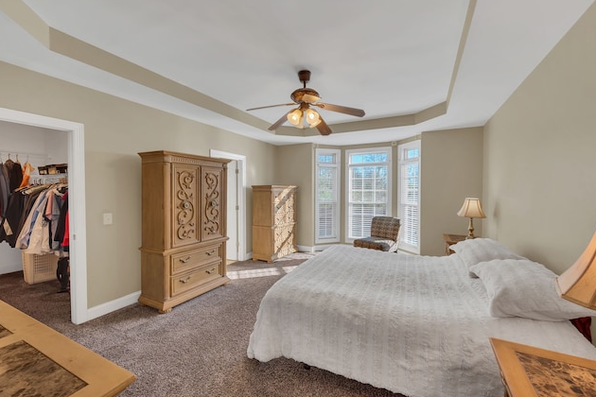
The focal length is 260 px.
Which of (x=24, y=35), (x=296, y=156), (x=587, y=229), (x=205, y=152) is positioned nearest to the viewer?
(x=587, y=229)

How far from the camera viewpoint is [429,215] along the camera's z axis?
14.9 ft

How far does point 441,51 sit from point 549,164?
4.23 ft

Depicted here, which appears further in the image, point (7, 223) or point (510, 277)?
point (7, 223)

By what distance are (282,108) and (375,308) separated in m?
3.15

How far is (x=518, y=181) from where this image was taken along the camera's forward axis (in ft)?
8.36

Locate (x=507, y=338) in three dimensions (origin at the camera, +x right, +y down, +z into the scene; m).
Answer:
(1.12, 0.75, 1.40)

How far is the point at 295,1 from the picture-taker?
1.76 meters

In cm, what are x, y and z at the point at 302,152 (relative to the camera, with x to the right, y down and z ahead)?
(9, -101, 573)

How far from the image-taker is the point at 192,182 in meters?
3.31

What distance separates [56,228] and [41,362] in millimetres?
3076

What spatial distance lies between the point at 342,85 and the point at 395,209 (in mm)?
3141

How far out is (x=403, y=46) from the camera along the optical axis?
7.55 feet

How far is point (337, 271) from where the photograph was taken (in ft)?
7.95

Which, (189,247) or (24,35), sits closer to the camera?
(24,35)

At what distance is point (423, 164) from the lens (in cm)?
457

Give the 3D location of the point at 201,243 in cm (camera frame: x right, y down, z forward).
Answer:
(-127, 59, 341)

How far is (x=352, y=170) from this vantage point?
5851 mm

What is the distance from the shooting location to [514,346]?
1.13 meters

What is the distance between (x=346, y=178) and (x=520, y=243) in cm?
364

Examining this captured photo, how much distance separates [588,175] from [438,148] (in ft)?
10.1

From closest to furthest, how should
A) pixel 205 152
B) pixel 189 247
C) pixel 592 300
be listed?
1. pixel 592 300
2. pixel 189 247
3. pixel 205 152
